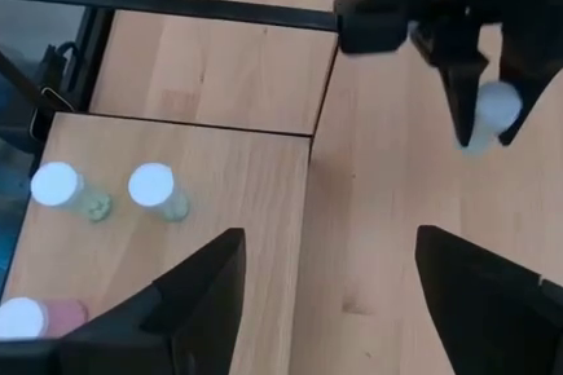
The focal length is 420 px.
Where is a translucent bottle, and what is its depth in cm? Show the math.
Pixel: (61, 190)
Edges: (67, 208), (78, 174)
Apparent size = sqrt((78 - 67)^2 + (208 - 174)^2) = 36 px
Actual size ≈ 2.1 cm
Depth = focal length * actual size / apparent size = 420 * 2.1 / 36 = 24.5 cm
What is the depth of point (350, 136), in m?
0.38
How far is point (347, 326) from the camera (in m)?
0.33
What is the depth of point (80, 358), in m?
0.04
